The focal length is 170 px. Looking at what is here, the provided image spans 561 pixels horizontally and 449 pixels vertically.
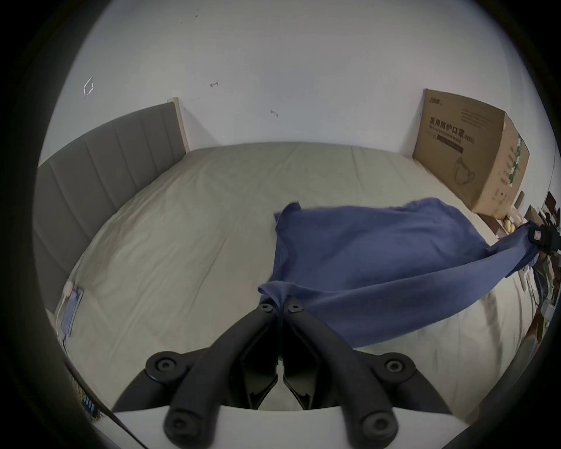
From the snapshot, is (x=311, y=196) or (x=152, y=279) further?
(x=311, y=196)

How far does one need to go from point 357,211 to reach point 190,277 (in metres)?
0.365

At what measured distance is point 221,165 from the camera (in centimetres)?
64.0

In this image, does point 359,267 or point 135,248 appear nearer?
point 359,267

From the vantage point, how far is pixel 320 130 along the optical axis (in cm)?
83.4

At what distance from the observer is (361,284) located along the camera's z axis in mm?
229

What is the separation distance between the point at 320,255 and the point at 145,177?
814 millimetres

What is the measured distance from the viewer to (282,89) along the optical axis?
69.1 centimetres

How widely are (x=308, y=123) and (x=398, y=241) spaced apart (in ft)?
2.656

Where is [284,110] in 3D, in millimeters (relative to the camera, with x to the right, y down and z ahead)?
(17, -632, 775)

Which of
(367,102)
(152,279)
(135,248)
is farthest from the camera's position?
(367,102)

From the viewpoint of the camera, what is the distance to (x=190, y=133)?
86.0 centimetres

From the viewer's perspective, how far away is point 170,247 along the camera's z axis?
1.015ft

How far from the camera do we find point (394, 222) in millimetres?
326

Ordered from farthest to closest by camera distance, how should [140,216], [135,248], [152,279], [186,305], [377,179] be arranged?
[377,179]
[140,216]
[135,248]
[152,279]
[186,305]

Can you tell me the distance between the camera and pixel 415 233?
294mm

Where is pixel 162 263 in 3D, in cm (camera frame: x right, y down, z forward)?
(-24.1, 7.8, 27.8)

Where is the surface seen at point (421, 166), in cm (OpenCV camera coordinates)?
(81.1, -33.6, 68.8)

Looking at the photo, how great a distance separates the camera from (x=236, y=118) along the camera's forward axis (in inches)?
31.95

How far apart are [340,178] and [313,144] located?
43.3cm

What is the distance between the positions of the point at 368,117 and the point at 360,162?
40.1 centimetres

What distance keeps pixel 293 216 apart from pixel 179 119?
1.004 meters

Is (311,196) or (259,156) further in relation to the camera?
(259,156)
